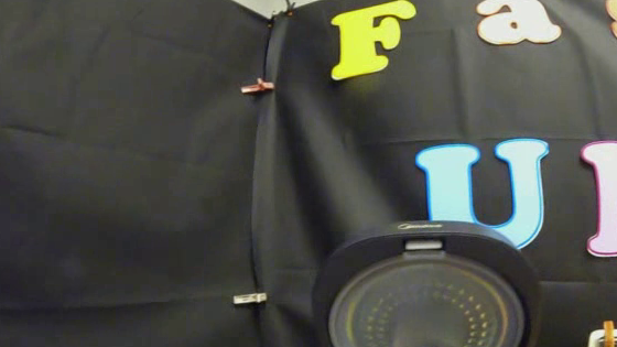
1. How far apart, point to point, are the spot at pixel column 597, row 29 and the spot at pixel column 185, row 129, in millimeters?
Roughly 1202 millimeters in a straight line.
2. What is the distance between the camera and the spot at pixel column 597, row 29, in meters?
Its depth is about 0.666 meters.
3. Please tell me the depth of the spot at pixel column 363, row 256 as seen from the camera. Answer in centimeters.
Maybe 31.6 centimeters.
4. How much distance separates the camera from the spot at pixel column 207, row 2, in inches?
Somewhere near 42.7 inches.
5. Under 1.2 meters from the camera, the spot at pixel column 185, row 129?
yep
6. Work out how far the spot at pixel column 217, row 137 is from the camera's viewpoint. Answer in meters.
Close to 1.046 meters.
